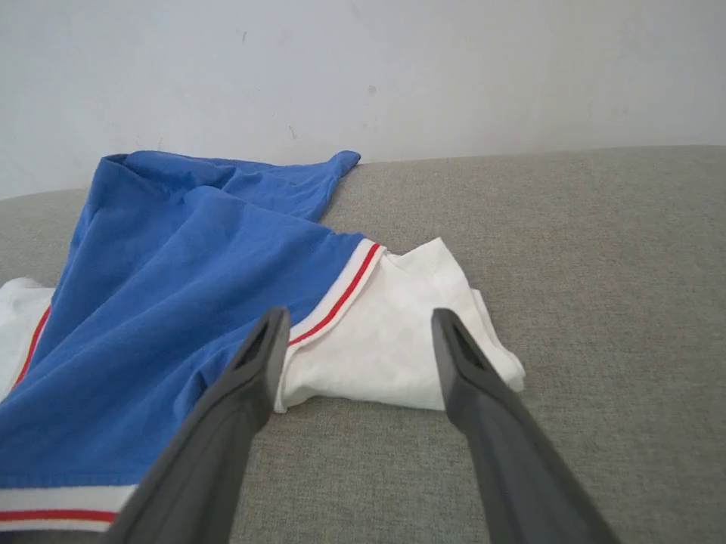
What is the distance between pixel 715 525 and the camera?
0.145 meters

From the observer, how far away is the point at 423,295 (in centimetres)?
23.2

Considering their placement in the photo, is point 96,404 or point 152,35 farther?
point 152,35

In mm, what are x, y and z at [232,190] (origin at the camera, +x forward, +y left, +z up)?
(389, 136, 86)

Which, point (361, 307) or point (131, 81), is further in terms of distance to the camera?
point (131, 81)

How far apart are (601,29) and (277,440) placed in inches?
20.36

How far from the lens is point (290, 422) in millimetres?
197

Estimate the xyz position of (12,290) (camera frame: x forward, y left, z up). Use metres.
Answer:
(0.294, 0.285, -0.015)

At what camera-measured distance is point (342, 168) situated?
40.6 centimetres

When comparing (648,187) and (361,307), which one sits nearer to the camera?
(361,307)

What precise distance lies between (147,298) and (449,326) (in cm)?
21.8

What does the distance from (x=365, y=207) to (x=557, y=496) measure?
0.296 meters

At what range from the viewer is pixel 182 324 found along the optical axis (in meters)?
0.220

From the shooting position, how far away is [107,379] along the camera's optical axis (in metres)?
0.200

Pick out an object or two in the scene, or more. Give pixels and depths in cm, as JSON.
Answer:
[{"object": "pale wall", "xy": [409, 76], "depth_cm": 46.9}, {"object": "T-shirt", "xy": [181, 302], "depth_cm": 22.5}]

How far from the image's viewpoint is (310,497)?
174mm

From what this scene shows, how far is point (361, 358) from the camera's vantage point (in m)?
0.203

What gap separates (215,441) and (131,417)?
162mm
